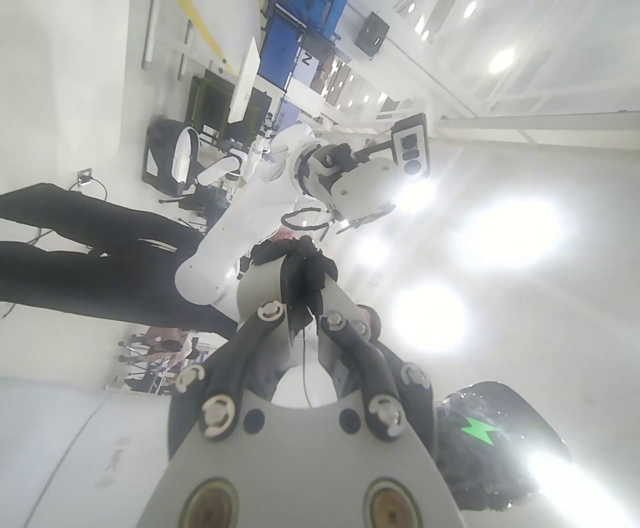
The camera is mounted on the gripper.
Q1. Tell me the distance from the viewpoint to the spot at (566, 373). Roughly is fine. Use a full sentence.
A1. The picture puts the spot at (566, 373) at a depth of 3.2 m.

Q2. please estimate depth for the spot at (468, 78)
Roughly is fine. Use a full sentence.
A2. In this image, the depth of the spot at (468, 78) is roughly 5.0 m.

Q3. Does the spot at (306, 42) lie beyond 8 m of the camera?
A3. no

Q4. Find the depth of the spot at (518, 36). Roughly is fine. Use a full sentence.
A4. The camera is separated from the spot at (518, 36) by 4.2 m.

Q5. If you stretched a string from the spot at (567, 310) straight to the spot at (518, 36), how long would it be? Roughly is fine. Use a full sentence.
A5. The vector from the spot at (567, 310) to the spot at (518, 36) has a length of 5.0 m.

Q6. the spot at (299, 319) further than 0.23 m from cam
A6. no

